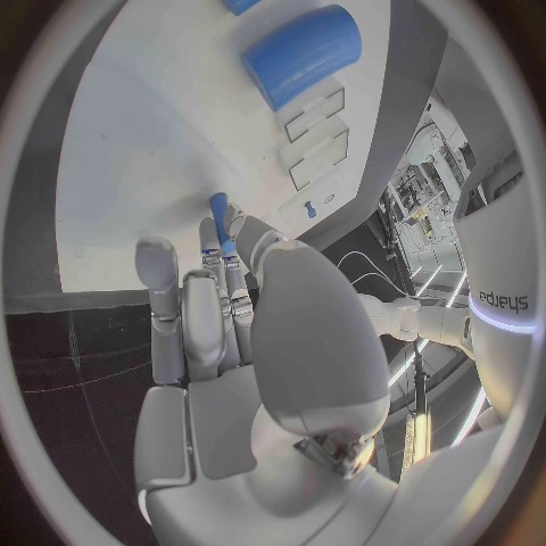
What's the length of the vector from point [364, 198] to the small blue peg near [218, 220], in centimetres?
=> About 41.3 centimetres.
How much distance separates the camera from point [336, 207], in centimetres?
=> About 31.4 centimetres.
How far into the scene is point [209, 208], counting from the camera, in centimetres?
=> About 15.0 centimetres.
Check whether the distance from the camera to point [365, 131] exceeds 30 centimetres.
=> No.
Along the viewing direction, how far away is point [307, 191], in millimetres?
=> About 204 millimetres.
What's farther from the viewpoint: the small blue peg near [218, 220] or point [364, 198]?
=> Point [364, 198].
